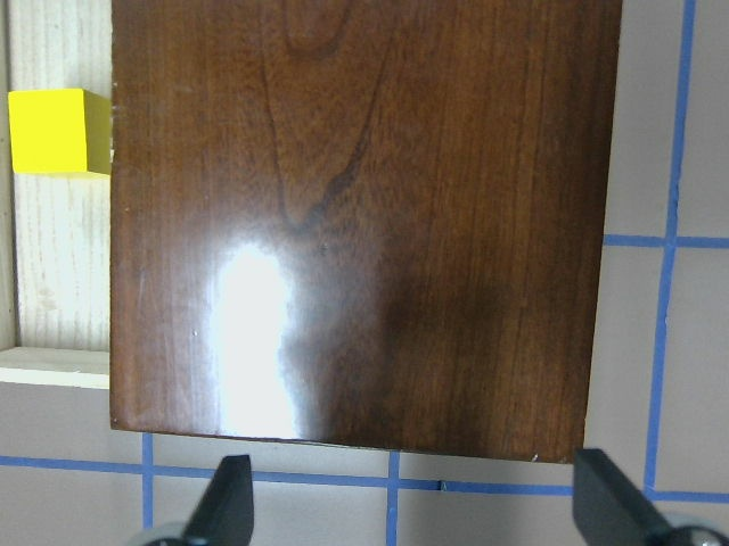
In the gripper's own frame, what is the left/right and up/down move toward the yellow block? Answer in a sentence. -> To aim the arm at the yellow block, jog it 221 mm to the left and 137 mm up.
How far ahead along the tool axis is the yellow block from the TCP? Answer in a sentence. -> In the gripper's forward direction, the gap from the tips to the yellow block measures 210 mm.
